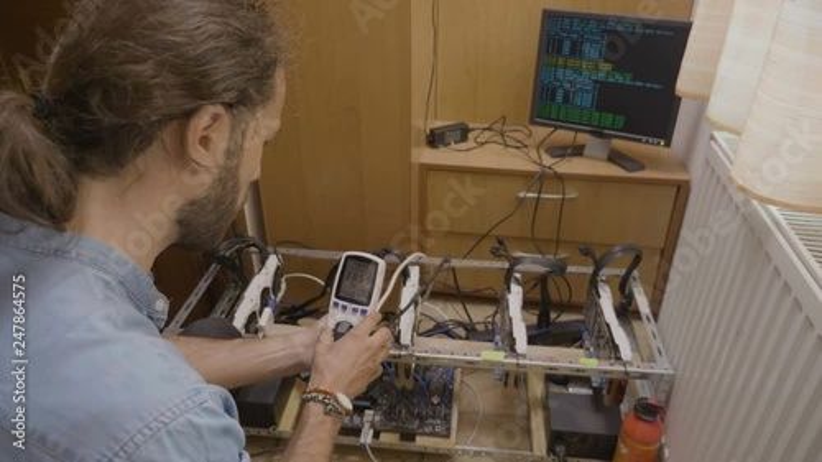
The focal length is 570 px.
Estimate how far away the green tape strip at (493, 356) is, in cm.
136.6
